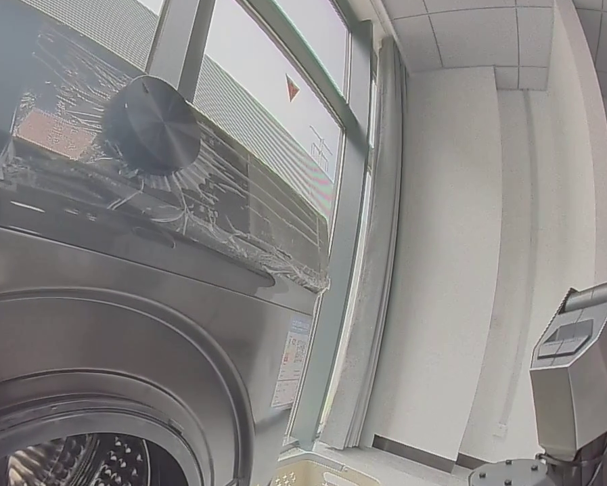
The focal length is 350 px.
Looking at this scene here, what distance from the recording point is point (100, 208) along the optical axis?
0.166 metres

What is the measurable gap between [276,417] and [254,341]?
125 millimetres

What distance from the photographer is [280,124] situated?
1.611 m

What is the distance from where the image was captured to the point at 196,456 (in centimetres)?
25.4

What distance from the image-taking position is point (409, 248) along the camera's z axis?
8.281 feet

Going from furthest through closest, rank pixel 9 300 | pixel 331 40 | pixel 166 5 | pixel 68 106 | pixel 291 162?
pixel 331 40, pixel 291 162, pixel 166 5, pixel 68 106, pixel 9 300

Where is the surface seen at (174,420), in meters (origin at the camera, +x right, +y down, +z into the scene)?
(-0.092, 0.135, 0.232)

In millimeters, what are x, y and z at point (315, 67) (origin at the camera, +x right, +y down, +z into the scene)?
(106, -897, 1838)

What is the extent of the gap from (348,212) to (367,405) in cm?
122.7

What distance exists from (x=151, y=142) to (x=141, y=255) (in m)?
0.066

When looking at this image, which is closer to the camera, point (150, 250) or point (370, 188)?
point (150, 250)

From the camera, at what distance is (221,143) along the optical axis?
275 millimetres

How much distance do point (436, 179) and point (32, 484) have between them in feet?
9.048

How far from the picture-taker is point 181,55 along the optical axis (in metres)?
0.949

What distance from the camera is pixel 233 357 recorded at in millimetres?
289

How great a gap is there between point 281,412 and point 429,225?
7.682 feet

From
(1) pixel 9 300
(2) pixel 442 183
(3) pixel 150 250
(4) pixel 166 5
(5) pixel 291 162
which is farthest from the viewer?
(2) pixel 442 183

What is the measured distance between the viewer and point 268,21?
148.9 centimetres

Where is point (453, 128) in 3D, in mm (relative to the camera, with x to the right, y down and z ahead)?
(1118, -843, 2682)

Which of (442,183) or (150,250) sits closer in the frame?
(150,250)

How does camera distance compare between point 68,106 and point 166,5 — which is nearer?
point 68,106

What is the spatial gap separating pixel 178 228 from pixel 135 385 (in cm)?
11.1

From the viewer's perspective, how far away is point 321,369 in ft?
6.645
